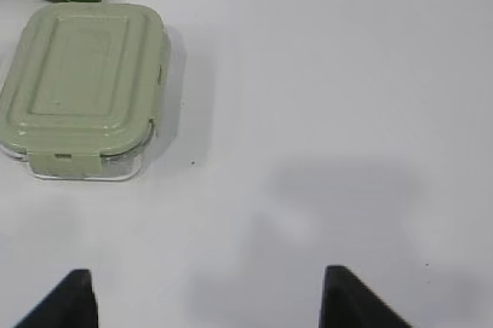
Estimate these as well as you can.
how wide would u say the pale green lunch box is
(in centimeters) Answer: 10.3 cm
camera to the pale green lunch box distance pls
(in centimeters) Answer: 37.9 cm
